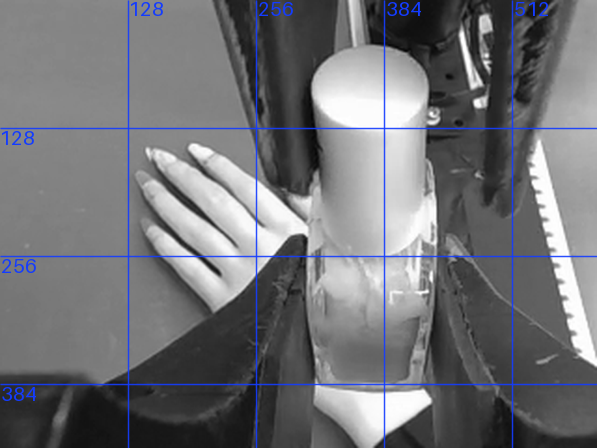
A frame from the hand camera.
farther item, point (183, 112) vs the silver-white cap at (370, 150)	Point (183, 112).
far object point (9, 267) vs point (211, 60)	Point (211, 60).
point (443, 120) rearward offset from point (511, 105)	0.399m.
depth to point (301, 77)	0.094m.
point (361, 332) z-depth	0.119m.
